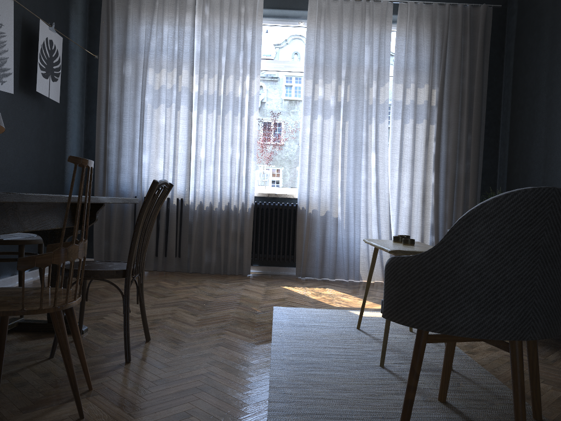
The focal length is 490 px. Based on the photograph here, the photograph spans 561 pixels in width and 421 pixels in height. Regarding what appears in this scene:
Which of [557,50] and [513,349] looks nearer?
[513,349]

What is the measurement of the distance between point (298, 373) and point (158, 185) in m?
1.03

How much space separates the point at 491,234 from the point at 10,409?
164cm

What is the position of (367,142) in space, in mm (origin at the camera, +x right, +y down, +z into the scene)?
(859, -747, 4776)

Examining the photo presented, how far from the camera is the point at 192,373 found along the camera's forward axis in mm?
2038

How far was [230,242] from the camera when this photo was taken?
15.8 ft

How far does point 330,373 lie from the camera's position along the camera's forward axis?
6.91ft

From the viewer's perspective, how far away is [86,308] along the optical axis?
10.3 feet

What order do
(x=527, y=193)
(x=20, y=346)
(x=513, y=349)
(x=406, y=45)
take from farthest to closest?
(x=406, y=45) → (x=20, y=346) → (x=513, y=349) → (x=527, y=193)

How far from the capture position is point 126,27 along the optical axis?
483cm

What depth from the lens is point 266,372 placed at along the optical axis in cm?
209

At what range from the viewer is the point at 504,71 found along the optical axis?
4.99 m

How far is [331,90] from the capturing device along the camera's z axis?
190 inches

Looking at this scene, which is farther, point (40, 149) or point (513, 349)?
point (40, 149)

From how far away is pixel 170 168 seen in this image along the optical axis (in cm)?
489

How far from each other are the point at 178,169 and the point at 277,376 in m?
3.22

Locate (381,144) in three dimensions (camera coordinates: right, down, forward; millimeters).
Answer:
(991, -722, 4787)

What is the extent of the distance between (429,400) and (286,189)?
11.6ft

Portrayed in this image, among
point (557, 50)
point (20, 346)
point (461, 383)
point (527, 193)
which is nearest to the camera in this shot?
point (527, 193)

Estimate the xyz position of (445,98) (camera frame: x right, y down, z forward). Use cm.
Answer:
(163, -118, 482)

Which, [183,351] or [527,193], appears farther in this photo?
[183,351]

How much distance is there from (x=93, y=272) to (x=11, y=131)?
2.15 m

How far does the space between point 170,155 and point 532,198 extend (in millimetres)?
4002
